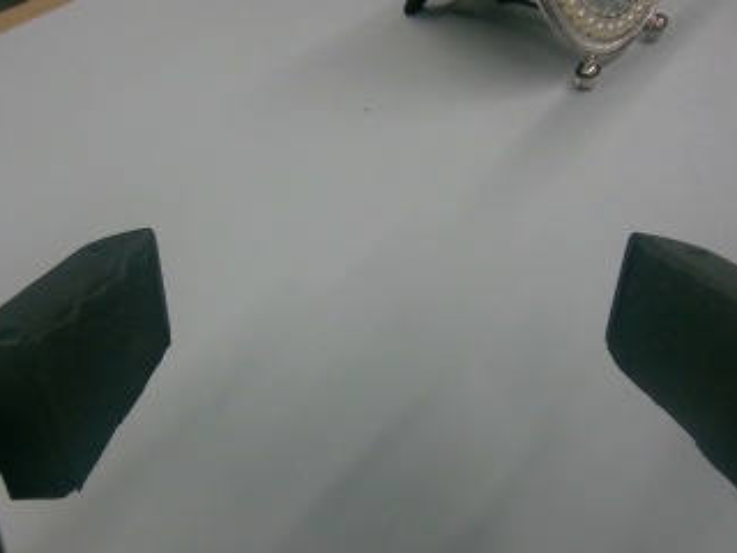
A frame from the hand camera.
(1) Is it more than 3 centimetres from the camera to the spot at (26, 485)?
1. No
2. Yes
Solution: 2.
(2) Is it more than 10 centimetres from the camera to the spot at (671, 120)?
1. Yes
2. No
Solution: 1.
(3) Is it more than 11 centimetres from the camera to the spot at (512, 203)?
1. Yes
2. No
Solution: 1.
(4) Is it more than 10 centimetres from the camera to the spot at (272, 243)?
1. Yes
2. No
Solution: 1.
